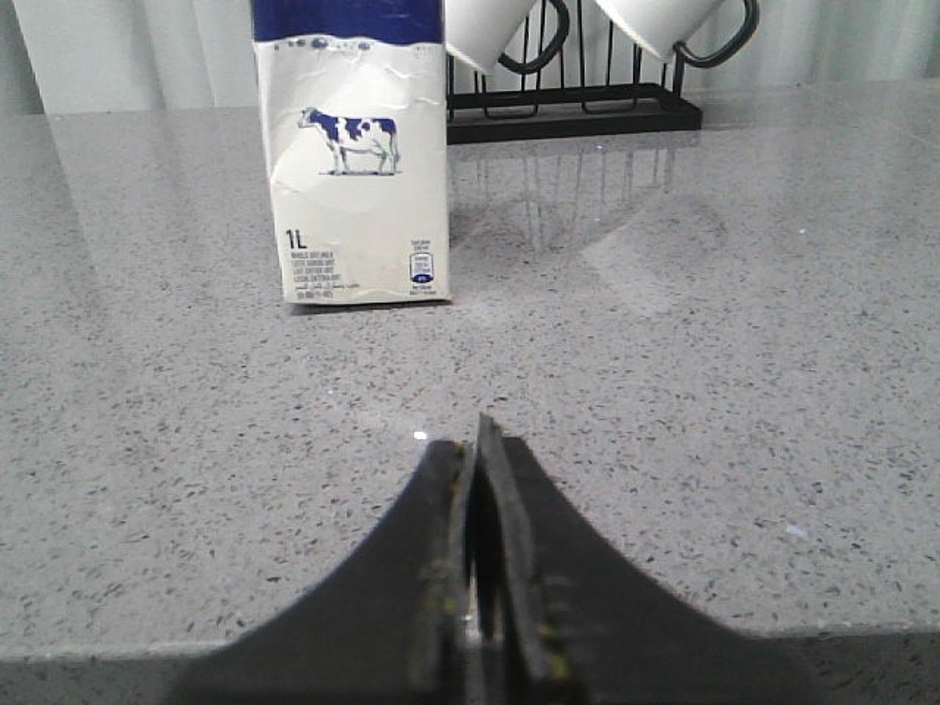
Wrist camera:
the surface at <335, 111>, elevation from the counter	8.8 centimeters
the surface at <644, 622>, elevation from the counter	8.9 centimeters
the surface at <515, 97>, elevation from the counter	1.6 centimeters
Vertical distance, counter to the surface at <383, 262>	2.3 centimeters
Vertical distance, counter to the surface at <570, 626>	9.0 centimeters
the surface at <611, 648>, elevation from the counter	9.1 centimeters
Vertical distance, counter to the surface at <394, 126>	8.1 centimeters
